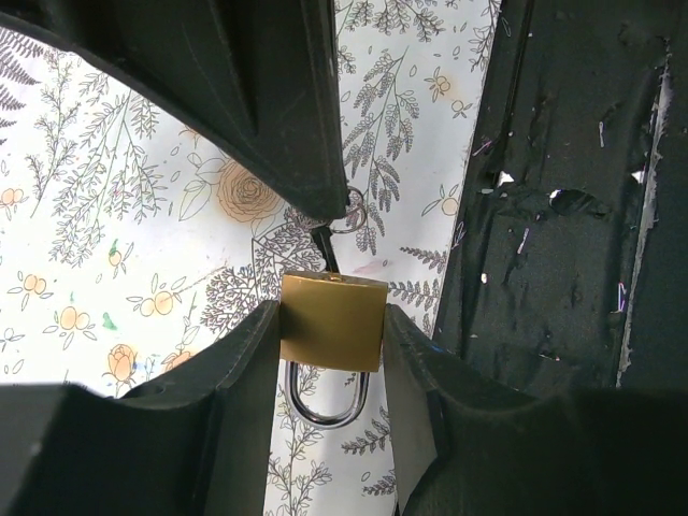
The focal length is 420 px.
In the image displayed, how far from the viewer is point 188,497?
61 mm

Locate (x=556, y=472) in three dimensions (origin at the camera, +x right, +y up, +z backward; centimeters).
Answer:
(1.9, -1.8, -3.6)

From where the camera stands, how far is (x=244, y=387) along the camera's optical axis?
8.4cm

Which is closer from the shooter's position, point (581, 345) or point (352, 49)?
point (581, 345)

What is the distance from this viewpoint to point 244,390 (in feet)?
0.276

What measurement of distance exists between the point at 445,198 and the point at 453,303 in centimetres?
5.0

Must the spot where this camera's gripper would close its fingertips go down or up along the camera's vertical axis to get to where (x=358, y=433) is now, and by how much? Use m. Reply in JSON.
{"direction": "down", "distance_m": 0.060}

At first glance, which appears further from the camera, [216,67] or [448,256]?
[448,256]

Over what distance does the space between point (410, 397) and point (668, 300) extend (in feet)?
0.501

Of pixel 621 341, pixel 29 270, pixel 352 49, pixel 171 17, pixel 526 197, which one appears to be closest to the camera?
pixel 171 17

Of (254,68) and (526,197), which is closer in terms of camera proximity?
(254,68)

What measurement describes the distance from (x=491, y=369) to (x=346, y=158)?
123 millimetres

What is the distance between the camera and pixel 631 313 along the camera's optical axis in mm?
176

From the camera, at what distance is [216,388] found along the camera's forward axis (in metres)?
0.075

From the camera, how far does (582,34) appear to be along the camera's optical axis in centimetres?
20.4

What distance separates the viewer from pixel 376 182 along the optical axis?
21.0cm

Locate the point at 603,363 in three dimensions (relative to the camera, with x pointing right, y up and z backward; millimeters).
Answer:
(113, -43, -176)

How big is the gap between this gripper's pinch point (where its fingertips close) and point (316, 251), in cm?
6.6

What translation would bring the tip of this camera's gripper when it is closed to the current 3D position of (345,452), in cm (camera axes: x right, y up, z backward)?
(0.6, -6.8, -4.1)

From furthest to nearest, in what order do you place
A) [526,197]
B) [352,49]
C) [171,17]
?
[352,49]
[526,197]
[171,17]

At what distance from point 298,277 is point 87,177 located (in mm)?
182

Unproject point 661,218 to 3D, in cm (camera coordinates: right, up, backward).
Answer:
(14.0, 1.9, -17.9)

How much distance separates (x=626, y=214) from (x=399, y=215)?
0.100 metres

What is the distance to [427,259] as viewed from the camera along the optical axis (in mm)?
198

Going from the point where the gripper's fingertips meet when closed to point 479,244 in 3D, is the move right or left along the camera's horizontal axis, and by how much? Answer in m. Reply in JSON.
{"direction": "right", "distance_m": 0.069}

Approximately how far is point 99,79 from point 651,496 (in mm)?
317

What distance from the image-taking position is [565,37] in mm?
205
